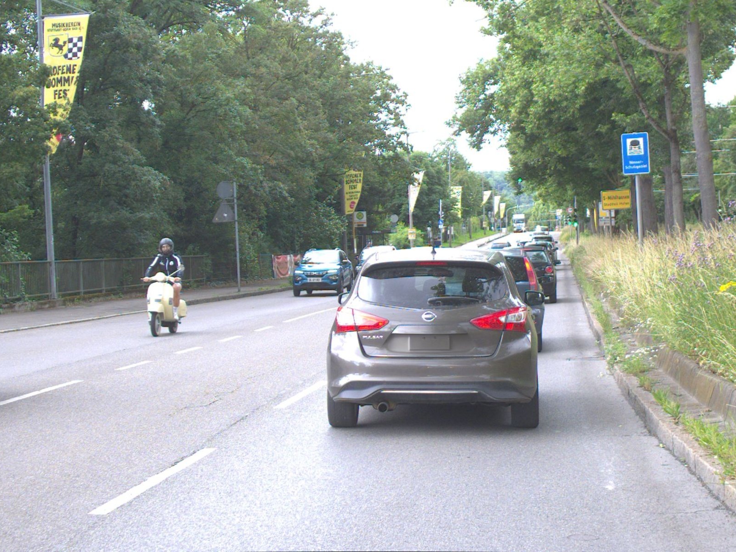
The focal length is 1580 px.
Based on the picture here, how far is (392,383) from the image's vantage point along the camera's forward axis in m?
12.4

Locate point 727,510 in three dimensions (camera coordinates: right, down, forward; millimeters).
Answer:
(2100, 1359, 9222)

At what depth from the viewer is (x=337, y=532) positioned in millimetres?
8577

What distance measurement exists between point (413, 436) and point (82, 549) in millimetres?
5070

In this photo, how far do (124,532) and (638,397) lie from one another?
841cm

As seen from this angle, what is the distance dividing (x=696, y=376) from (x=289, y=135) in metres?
48.1

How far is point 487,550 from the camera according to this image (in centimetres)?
792

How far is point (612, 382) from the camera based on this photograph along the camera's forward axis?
1762cm

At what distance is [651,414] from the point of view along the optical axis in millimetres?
13947

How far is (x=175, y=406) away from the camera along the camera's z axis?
49.1 ft

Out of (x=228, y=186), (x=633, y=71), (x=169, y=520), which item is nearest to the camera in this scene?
(x=169, y=520)

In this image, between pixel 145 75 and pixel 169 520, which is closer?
pixel 169 520

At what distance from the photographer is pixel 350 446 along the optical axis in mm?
12075

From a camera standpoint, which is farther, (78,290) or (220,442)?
(78,290)

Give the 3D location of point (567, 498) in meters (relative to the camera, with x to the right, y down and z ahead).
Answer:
(1.21, 1.34, 9.58)

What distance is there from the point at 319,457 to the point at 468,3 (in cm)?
2047

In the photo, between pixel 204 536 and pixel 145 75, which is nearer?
pixel 204 536

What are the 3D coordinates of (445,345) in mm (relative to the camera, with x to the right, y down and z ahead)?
(614, 548, 12445)

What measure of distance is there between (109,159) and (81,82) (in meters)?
5.56

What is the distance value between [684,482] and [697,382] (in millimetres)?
4054

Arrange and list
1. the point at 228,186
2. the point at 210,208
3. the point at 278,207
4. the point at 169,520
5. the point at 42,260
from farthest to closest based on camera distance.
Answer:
the point at 278,207 > the point at 210,208 > the point at 228,186 > the point at 42,260 > the point at 169,520

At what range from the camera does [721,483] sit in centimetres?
974

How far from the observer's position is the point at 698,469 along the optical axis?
10641mm
